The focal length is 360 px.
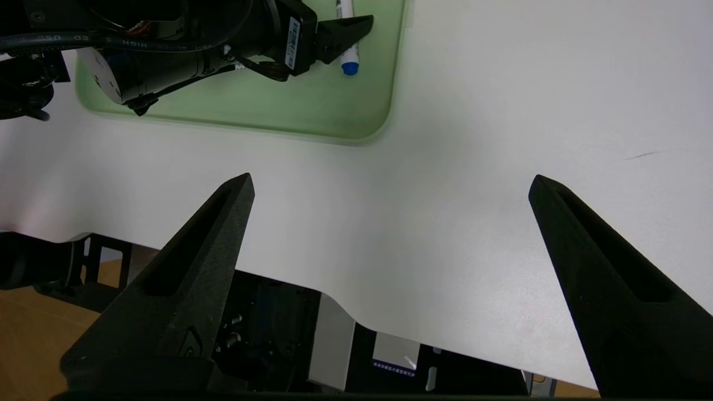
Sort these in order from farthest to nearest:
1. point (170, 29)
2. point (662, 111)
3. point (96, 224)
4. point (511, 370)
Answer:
point (96, 224) > point (511, 370) > point (662, 111) > point (170, 29)

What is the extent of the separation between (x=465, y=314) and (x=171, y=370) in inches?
11.46

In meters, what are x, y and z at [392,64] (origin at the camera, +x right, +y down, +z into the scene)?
(0.030, -0.124, 0.325)

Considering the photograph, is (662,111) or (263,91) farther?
(263,91)

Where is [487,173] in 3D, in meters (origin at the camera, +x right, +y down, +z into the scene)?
(0.108, -0.025, 0.306)

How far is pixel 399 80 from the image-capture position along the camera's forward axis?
0.33 m

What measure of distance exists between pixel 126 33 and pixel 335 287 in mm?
253

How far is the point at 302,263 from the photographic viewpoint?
356mm

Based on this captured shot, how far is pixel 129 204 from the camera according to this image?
417mm

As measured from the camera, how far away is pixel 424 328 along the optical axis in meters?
0.32

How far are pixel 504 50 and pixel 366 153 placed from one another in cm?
14.5

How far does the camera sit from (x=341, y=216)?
34.4cm

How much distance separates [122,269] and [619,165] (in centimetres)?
65.7

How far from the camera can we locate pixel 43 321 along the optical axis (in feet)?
5.54

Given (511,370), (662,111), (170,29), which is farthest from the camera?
(511,370)

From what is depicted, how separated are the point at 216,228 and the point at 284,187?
27.0cm

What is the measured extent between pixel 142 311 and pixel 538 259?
296 mm

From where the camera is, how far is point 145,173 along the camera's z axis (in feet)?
1.34

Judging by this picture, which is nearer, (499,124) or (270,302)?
(499,124)

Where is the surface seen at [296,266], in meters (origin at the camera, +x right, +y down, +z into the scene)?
(-0.063, 0.063, 0.359)

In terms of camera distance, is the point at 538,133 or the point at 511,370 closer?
the point at 538,133

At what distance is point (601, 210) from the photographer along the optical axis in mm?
283

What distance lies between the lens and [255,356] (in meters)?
0.51
